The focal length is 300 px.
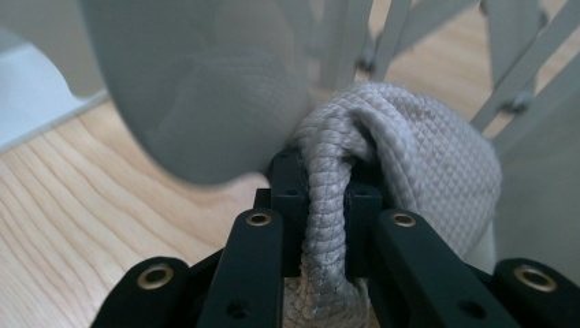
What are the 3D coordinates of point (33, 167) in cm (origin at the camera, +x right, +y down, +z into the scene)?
(-14.2, 0.2, 16.4)

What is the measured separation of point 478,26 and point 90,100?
0.277 m

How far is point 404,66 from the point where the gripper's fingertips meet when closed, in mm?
133

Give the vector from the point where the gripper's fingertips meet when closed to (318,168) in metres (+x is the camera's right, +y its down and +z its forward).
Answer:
(-0.001, -0.005, -0.027)

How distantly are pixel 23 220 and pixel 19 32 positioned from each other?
90mm

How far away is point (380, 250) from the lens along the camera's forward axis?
69mm

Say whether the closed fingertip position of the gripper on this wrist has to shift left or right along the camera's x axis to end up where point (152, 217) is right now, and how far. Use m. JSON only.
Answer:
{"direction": "left", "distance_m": 0.077}

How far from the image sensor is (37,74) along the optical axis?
20.0 centimetres

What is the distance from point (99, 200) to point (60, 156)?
0.135 feet

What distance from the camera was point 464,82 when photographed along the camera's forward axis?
19.2cm

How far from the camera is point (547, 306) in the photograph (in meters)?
0.051

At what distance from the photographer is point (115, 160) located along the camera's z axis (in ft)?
0.542

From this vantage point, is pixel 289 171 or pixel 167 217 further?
pixel 167 217

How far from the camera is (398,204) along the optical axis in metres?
0.087

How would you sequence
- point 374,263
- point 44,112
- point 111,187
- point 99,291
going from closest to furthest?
point 374,263 < point 99,291 < point 111,187 < point 44,112

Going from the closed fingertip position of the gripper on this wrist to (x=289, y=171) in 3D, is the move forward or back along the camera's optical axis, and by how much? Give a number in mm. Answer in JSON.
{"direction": "back", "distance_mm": 23}

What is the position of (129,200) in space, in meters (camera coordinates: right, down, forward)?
(-0.083, 0.019, 0.153)

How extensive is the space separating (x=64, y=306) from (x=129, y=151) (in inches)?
3.17

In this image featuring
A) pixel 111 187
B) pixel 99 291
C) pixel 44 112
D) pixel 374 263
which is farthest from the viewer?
pixel 44 112

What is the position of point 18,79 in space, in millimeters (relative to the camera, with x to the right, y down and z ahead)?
(-182, -56, 198)

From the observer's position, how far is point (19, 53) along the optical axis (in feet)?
0.693

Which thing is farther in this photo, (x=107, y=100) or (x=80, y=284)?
(x=107, y=100)

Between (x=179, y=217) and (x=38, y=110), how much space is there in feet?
0.409

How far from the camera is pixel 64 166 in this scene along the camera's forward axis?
16.4cm

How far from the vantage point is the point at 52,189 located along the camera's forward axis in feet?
0.514
